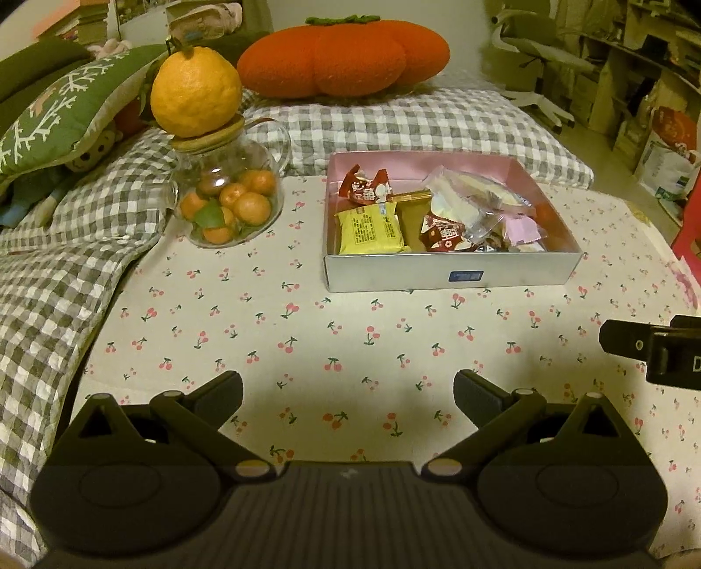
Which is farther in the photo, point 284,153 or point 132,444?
point 284,153

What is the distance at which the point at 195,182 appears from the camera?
0.306m

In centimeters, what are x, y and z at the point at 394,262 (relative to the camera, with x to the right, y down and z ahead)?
(3.9, -2.9, 26.6)

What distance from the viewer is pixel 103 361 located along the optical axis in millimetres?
241

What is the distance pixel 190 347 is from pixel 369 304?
0.166 metres

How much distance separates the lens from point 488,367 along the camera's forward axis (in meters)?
0.240

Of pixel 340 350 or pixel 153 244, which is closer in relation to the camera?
pixel 340 350

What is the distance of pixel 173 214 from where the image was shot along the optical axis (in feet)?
1.188

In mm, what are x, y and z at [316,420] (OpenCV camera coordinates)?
(-22, 90, 224)

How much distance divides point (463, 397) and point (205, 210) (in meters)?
0.315

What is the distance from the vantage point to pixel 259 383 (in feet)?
0.801

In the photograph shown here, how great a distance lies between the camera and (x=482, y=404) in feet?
0.343

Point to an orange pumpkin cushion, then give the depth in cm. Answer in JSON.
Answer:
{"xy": [344, 55], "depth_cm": 35.0}

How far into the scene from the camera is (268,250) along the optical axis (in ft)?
1.118

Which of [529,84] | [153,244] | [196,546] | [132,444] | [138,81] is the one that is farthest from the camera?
[529,84]

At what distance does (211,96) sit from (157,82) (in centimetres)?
6.3

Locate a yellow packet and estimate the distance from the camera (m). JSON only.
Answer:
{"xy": [369, 230], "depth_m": 0.282}

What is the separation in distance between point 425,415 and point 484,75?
7.738 ft

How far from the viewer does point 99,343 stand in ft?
0.811

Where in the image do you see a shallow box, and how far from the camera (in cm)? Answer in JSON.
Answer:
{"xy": [451, 274], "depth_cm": 27.5}
